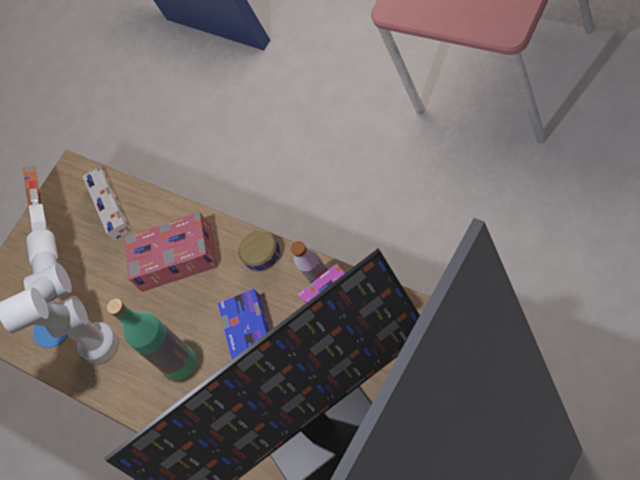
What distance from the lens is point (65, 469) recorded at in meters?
3.382

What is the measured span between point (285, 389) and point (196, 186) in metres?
1.658

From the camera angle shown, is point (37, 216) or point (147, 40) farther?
point (147, 40)

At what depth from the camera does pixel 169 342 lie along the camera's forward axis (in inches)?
94.69

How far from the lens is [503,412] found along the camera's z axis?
2328 millimetres

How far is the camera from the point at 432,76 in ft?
11.785

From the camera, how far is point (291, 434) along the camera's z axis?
7.353ft

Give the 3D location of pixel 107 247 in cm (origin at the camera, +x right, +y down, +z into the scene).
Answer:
(-48.0, 1.7, 272.6)

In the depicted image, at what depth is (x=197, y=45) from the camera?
3.943 metres

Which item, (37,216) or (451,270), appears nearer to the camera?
(451,270)

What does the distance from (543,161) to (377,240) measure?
51.0 centimetres

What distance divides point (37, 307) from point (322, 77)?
5.515 ft

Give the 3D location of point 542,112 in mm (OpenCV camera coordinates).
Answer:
(629, -361, 3416)

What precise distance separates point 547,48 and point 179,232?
1430mm

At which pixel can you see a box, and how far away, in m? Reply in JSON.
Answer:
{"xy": [170, 252], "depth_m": 2.583}

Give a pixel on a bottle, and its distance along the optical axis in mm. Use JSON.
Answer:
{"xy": [154, 341], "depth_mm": 2360}

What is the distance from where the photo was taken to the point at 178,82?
389.7cm

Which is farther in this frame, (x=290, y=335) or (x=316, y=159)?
(x=316, y=159)

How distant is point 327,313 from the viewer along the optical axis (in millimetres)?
2015
